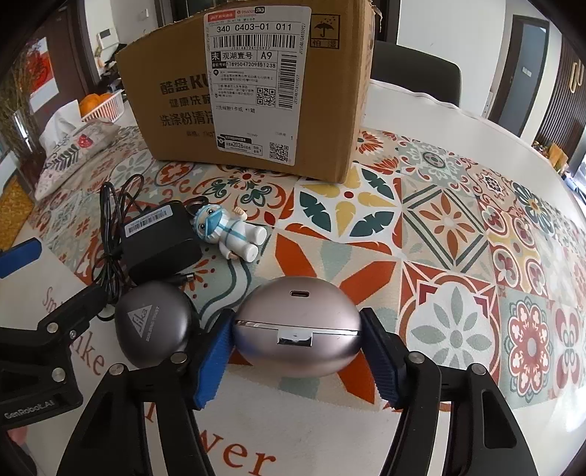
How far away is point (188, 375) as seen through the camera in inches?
2.46

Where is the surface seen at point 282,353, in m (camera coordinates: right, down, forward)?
(-0.005, 0.049, 0.088)

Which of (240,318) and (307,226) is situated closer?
(240,318)

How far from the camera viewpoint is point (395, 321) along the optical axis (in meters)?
0.119

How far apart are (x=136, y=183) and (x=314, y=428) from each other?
28.6 cm

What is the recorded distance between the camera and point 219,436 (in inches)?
3.26

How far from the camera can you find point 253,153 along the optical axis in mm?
186

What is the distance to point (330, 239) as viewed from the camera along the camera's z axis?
0.513 feet

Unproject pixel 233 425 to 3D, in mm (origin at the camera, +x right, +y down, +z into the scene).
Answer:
(-32, 98, 87)

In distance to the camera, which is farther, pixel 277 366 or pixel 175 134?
pixel 175 134

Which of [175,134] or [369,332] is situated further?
[175,134]

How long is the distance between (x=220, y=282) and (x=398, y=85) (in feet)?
2.330

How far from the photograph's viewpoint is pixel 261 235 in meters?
0.142

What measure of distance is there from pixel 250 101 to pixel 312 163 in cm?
7.0

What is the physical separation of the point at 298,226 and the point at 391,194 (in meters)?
0.088

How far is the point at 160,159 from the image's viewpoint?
0.759 feet

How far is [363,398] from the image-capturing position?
0.310ft
